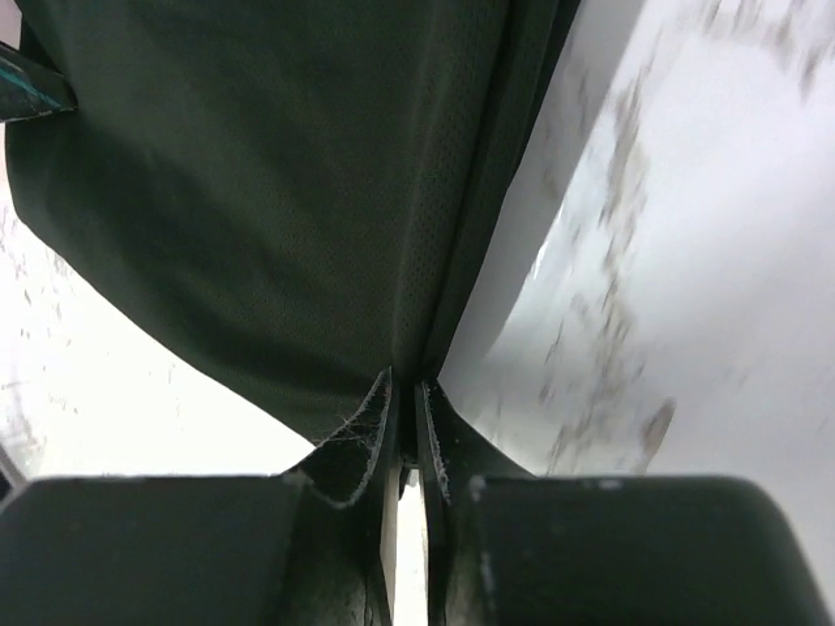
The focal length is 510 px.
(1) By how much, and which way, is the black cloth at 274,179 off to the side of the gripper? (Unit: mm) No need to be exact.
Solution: 43 millimeters to the left.
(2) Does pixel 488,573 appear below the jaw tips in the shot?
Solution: Yes.
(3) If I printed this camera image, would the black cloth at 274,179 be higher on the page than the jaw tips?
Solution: Yes.
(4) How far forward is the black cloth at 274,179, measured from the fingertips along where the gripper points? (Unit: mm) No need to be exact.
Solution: 59 millimeters.
